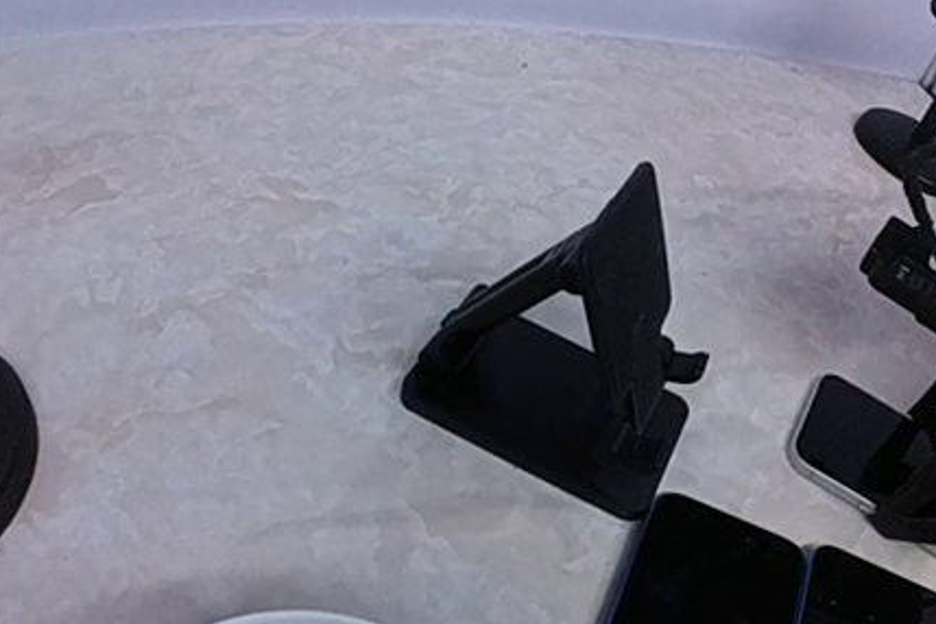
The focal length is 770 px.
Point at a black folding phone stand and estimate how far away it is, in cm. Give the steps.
Location: (481, 361)
Edge pixels: (516, 465), (656, 184)
Apparent size = √((656 − 516)² + (465 − 184)²) = 314 px
Physical size ≈ 12.4 cm
Distance from the camera = focal length × physical size ÷ apparent size = 770 × 12.4 ÷ 314 = 30.4 cm
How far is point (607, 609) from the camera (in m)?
0.281
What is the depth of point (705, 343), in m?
0.391
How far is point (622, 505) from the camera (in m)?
0.307
